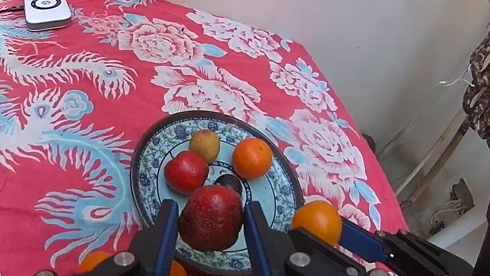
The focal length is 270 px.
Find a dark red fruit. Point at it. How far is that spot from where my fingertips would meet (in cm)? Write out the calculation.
Where the fingertips would meet: pixel (207, 209), depth ≈ 13.1 cm
Dark red fruit: pixel (212, 217), depth ≈ 11.2 cm
Ahead = object depth − fingertip depth = 11.2 − 13.1 = -1.9 cm
Right of the fingertips ≈ 0.2 cm
Down from the fingertips ≈ -0.1 cm
Straight-line distance = √(ahead² + right² + down²) = √((-1.9)² + 0.2² + (-0.1)²) = 1.9 cm
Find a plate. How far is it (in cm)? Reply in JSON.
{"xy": [150, 146], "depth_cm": 20.7}
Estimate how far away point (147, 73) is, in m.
0.277
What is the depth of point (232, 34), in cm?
42.3
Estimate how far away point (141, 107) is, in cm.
24.3
